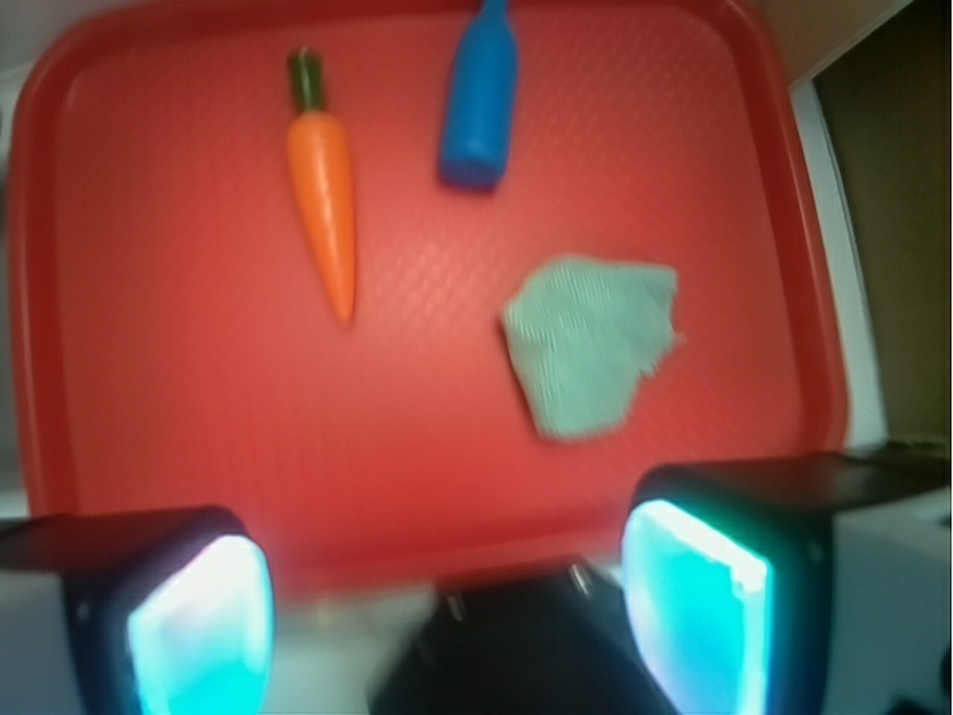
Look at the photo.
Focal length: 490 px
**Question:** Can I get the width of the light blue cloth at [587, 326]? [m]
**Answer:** 0.09 m

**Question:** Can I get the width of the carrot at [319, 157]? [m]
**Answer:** 0.03 m

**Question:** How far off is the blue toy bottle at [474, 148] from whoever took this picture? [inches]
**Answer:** 9 in

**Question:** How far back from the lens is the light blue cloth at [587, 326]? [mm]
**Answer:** 255 mm

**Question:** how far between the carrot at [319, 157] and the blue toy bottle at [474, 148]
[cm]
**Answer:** 8 cm

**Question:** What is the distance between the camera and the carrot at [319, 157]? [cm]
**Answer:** 24 cm

